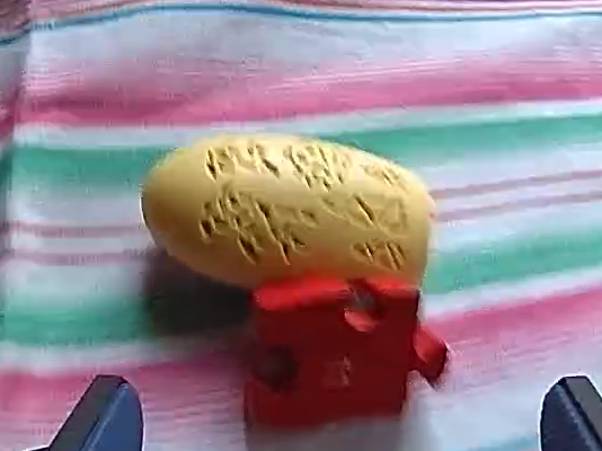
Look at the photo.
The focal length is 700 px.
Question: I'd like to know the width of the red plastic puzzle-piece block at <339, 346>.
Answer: 4.5 cm.

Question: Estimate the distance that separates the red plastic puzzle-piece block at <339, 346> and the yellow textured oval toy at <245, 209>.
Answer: 4.0 cm.

